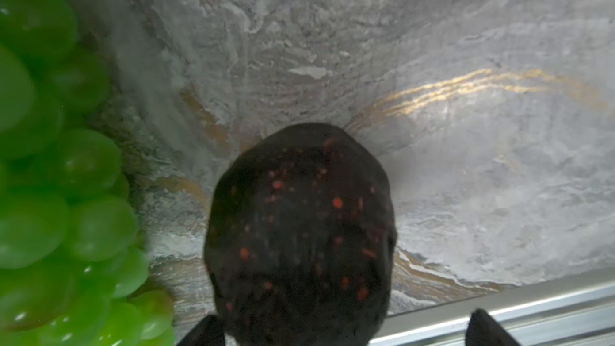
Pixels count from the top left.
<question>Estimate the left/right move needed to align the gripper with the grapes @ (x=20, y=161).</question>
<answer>7.6 centimeters to the left.</answer>
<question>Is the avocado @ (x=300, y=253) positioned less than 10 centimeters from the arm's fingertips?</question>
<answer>Yes.</answer>
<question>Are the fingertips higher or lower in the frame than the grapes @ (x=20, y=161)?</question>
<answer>Lower.</answer>
